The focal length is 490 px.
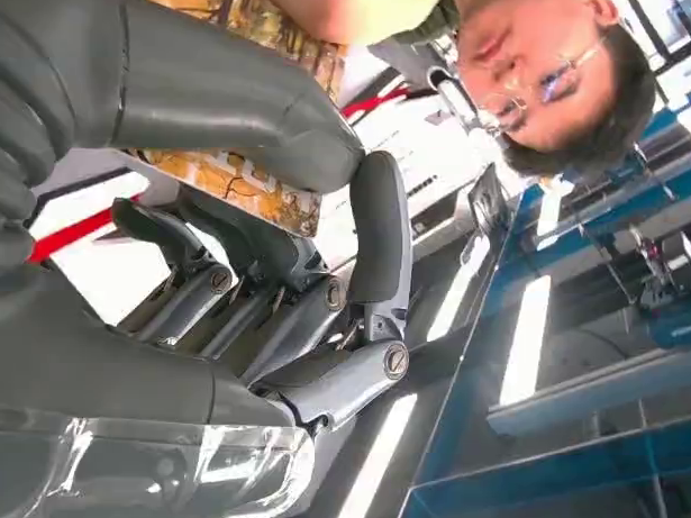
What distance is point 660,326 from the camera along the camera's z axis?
174.0cm

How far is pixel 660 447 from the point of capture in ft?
5.73

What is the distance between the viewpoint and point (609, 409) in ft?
6.95

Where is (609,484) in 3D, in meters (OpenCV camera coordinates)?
(1.049, 0.899, 1.873)

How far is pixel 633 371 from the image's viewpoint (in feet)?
6.51

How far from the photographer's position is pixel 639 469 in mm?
1802

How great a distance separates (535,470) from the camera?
1991 millimetres

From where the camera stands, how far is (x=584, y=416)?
2.15 meters

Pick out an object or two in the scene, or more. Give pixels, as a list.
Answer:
- gold-patterned card (226, 171)

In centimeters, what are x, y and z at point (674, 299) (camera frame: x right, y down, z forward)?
(121.0, 14.9, 172.4)

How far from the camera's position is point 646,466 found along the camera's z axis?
70.40 inches
